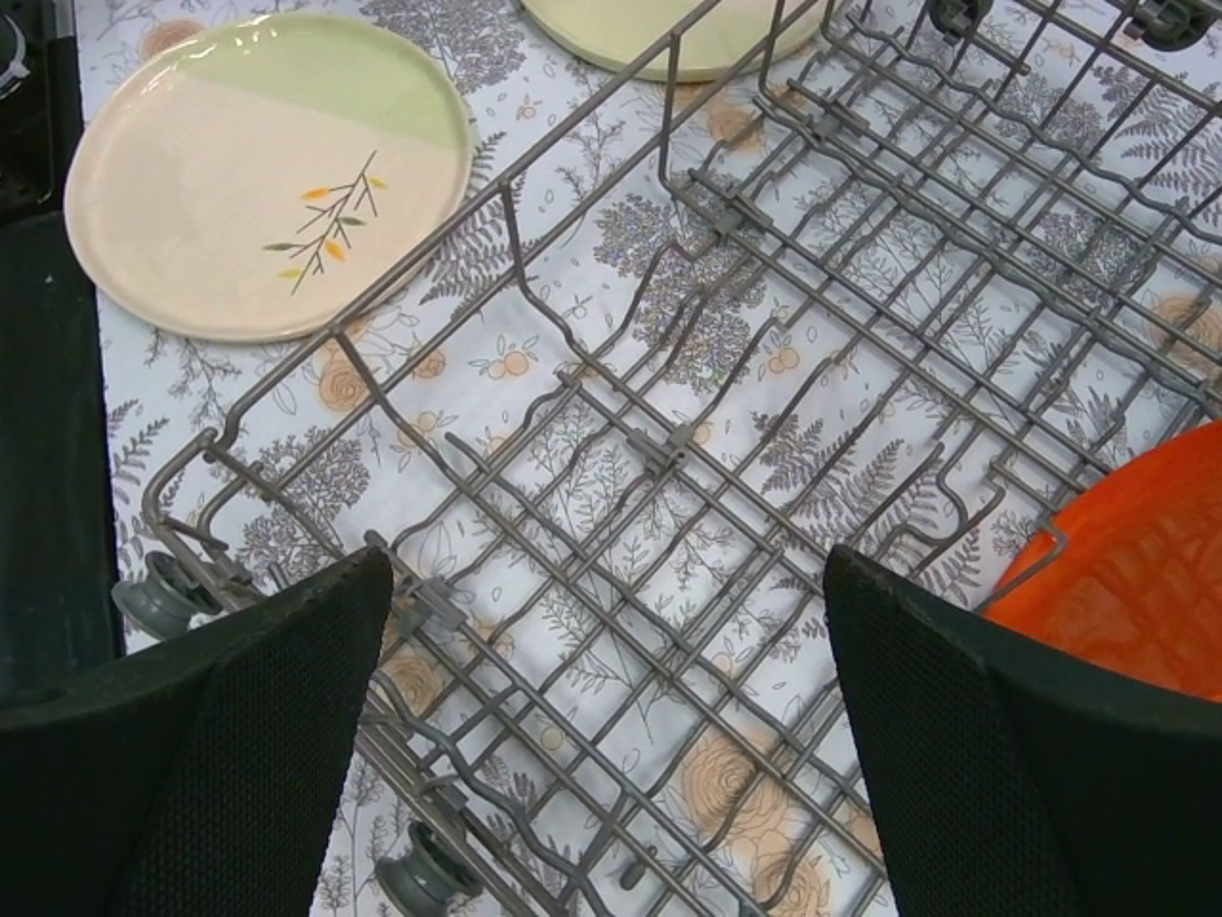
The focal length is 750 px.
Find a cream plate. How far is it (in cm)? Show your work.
Location: (270, 163)
Opposite edges: (115, 299), (408, 43)
Size in the image = sqrt((408 - 115)**2 + (299 - 43)**2) = 389 px
Physical size ~ 20.9 cm
Distance from the camera = focal length * physical size / size in the image = 750 * 20.9 / 389 = 40.3 cm
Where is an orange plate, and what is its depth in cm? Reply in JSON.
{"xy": [1127, 600], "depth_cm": 29.7}
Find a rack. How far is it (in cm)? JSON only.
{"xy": [936, 243], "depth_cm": 37.9}
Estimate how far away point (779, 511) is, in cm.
33.7
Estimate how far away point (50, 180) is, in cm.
40.0
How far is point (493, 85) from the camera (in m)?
0.424
